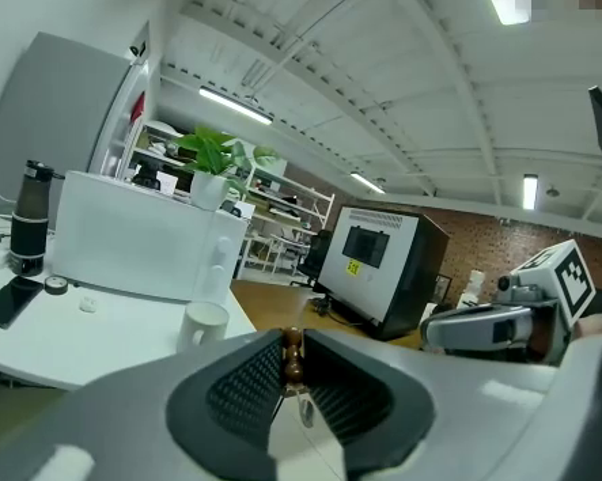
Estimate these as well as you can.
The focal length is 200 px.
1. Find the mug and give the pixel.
204,325
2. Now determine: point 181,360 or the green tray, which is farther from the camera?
I don't see any green tray in this image.
